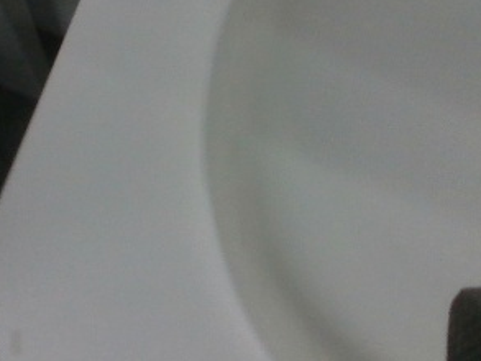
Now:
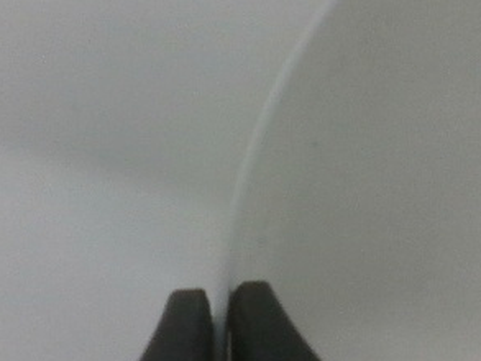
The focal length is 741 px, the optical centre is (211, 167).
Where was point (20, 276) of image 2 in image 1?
[171, 139]
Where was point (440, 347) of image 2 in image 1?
[454, 223]
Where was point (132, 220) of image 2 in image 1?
[250, 110]
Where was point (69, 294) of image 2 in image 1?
[203, 155]
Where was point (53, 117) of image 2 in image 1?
[203, 36]
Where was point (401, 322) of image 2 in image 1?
[428, 202]
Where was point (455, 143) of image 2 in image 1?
[476, 84]
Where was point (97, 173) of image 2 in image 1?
[229, 76]
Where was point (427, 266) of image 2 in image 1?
[450, 166]
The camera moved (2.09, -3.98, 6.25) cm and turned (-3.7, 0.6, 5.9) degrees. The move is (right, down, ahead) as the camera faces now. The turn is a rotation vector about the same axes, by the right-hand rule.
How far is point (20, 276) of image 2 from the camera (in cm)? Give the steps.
In image 1: (171, 139)
Lens distortion: small
With the camera's turn undone = (171, 139) rotated by (3.7, -0.6, -5.9) degrees = (158, 96)
Disparity in y = 96 - 276 = -180 px
Pixels from centre = 96 - 167 = -71 px
Depth = (focal length · move down - pixels from centre · move ahead) / disparity = (741 · (-3.98) - (-71) · 6.25) / (-180) = (-2949.18 - (-443.75)) / (-180) = -2505.43 / (-180) = 13.9 cm
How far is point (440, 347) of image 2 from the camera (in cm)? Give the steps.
In image 1: (454, 223)
Lens distortion: small
With the camera's turn undone = (454, 223) rotated by (3.7, -0.6, -5.9) degrees = (447, 150)
Disparity in y = 150 - 347 = -197 px
Pixels from centre = 150 - 167 = -17 px
Depth = (focal length · move down - pixels from centre · move ahead) / disparity = (741 · (-3.98) - (-17) · 6.25) / (-197) = (-2949.18 - (-106.25)) / (-197) = -2842.93 / (-197) = 14.4 cm
